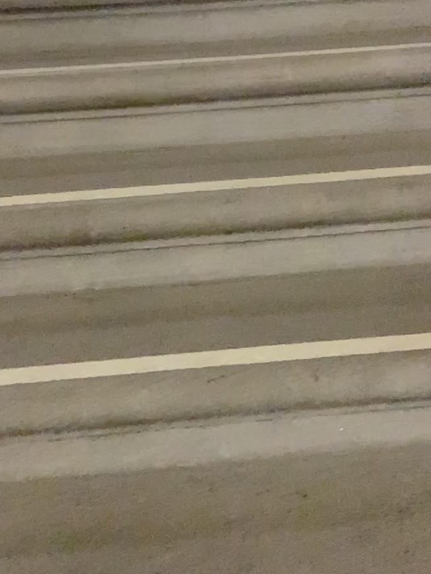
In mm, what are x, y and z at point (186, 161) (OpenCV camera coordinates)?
(-49, -211, 1743)

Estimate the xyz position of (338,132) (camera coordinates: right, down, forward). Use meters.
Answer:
(0.21, -0.27, 1.80)

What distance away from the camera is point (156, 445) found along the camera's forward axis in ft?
4.51

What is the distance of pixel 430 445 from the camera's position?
1408mm

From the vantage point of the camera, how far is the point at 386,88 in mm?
1906

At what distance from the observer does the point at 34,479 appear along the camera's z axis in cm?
136

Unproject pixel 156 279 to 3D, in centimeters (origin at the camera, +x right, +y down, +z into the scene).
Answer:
(-9, -1, 161)

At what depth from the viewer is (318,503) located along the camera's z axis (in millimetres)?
1321

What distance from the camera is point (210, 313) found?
5.07ft

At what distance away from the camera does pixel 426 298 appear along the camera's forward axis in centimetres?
154

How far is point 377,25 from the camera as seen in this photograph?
6.74 ft

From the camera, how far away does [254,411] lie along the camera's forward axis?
138 centimetres
